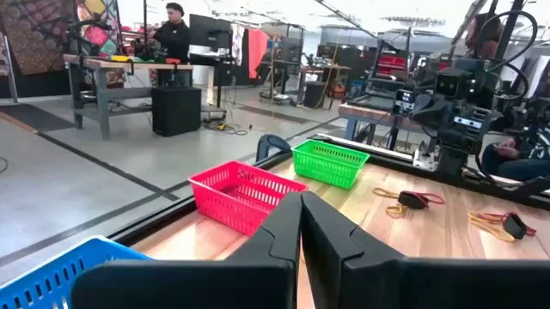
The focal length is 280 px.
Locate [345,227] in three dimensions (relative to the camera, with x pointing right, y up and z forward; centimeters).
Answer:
(1.8, -1.9, 7.3)

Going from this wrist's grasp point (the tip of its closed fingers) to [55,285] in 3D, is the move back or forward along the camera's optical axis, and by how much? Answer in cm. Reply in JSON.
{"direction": "forward", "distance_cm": 12.6}

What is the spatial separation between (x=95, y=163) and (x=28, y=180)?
0.505 metres

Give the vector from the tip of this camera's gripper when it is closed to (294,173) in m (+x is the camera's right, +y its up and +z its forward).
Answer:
(0.029, -0.019, 0.514)

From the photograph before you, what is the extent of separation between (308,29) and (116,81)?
329.8 cm

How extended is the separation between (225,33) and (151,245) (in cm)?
455.1

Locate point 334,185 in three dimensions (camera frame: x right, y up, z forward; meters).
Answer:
(0.121, -0.061, 0.584)

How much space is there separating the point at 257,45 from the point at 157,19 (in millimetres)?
1818

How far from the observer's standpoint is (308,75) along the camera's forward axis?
5.315 metres

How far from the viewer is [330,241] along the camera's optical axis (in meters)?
0.067

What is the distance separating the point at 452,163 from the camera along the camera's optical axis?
0.659 meters

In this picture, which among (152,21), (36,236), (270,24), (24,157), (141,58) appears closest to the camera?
(36,236)

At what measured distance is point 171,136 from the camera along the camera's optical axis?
3.514m

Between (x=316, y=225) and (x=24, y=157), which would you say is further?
(x=24, y=157)

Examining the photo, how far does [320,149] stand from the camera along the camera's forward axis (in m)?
0.686

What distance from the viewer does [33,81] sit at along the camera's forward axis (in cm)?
393.5

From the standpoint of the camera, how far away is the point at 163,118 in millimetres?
3408

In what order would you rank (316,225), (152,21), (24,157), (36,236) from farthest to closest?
(152,21) → (24,157) → (36,236) → (316,225)

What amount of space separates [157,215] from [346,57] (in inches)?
204.09

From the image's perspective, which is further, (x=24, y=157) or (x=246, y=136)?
(x=246, y=136)

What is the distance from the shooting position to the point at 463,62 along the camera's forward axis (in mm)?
554

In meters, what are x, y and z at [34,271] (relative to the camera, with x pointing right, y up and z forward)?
(-0.194, -0.092, 0.221)

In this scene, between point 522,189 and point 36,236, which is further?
point 36,236

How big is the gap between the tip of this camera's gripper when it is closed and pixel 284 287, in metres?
0.075

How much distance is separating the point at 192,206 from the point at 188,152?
2.770 metres

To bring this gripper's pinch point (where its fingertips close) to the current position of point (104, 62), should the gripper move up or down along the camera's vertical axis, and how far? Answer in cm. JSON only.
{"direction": "up", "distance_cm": 92.4}

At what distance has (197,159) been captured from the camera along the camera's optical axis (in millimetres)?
2904
